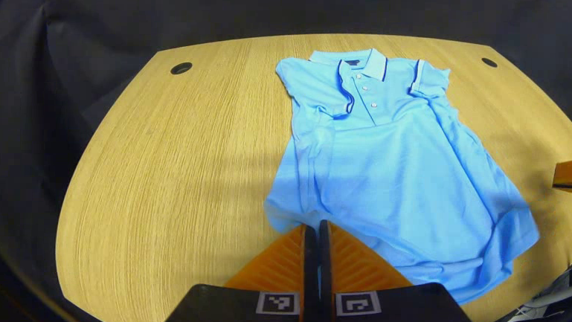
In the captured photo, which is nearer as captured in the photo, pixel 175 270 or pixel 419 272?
pixel 419 272

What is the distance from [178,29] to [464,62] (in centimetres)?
76.1

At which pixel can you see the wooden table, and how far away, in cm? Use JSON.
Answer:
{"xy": [176, 169], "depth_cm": 31.8}

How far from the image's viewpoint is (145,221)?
26.7 centimetres

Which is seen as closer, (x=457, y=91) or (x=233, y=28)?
(x=457, y=91)

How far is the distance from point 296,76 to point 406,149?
25.2cm

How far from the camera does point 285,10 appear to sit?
46.1 centimetres

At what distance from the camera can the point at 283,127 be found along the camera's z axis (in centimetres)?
34.8

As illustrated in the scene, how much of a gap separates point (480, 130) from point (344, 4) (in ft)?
1.45

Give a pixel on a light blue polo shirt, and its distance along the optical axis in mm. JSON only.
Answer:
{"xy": [393, 169], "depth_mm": 275}

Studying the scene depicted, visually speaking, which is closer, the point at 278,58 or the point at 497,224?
the point at 497,224

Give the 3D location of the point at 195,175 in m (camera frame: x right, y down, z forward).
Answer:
(-0.123, 0.024, 0.309)

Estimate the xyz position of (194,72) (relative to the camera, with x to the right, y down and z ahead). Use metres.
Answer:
(-0.214, -0.218, 0.477)

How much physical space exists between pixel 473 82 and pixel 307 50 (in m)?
0.40

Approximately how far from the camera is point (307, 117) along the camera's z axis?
1.120 ft

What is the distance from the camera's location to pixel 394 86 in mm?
390

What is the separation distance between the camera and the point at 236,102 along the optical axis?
39.8 cm

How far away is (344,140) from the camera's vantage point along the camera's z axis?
316 mm

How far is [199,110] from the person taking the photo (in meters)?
0.39
